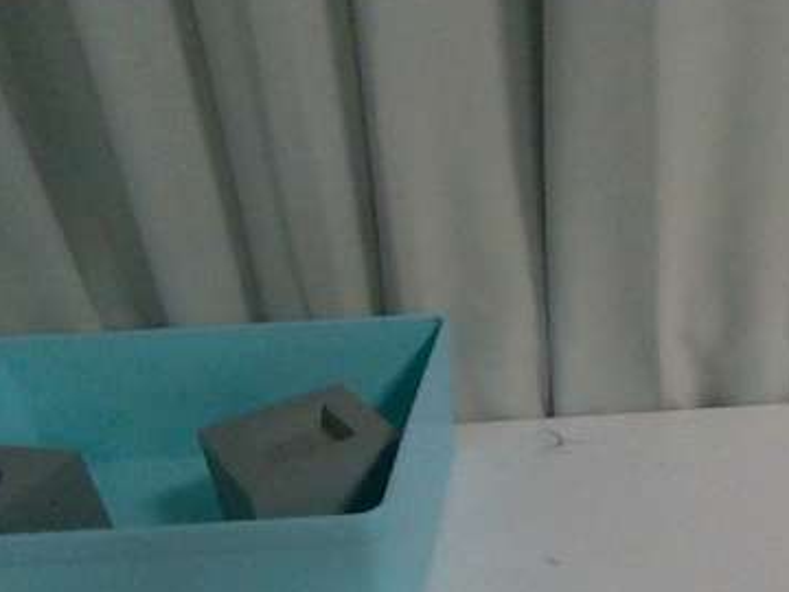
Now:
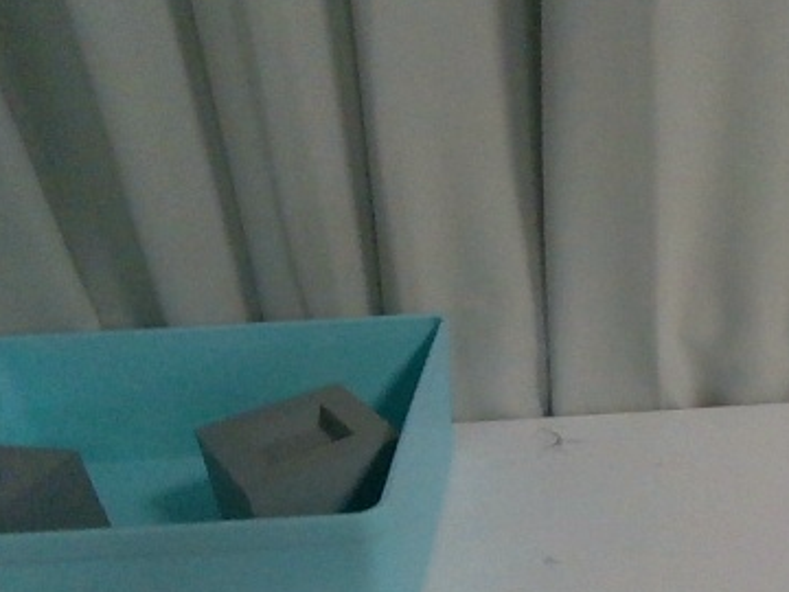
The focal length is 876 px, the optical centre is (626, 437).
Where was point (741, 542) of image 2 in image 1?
[743, 543]
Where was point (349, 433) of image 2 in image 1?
[351, 433]
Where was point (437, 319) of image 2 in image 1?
[438, 319]
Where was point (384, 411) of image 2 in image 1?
[386, 411]
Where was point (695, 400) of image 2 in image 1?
[697, 400]
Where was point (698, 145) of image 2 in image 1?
[700, 146]
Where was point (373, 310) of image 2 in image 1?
[375, 310]
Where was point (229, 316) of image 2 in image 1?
[230, 317]
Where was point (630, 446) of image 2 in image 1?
[631, 447]
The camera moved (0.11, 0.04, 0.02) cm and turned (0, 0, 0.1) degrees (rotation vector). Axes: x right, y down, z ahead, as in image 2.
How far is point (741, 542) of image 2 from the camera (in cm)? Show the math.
In image 1: (743, 543)
Lens distortion: small
Corrected for the turn = (743, 543) rotated by (0, 0, -0.1) degrees = (743, 543)
Shift in x = 743 - 741 = 2 px, too small to triangulate
Depth by eye ~ 53.3 cm
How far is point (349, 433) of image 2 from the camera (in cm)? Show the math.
In image 1: (351, 433)
Lens distortion: small
Corrected for the turn = (351, 433) rotated by (0, 0, -0.1) degrees = (351, 433)
Shift in x = 351 - 349 = 2 px, too small to triangulate
Depth by eye ~ 50.1 cm
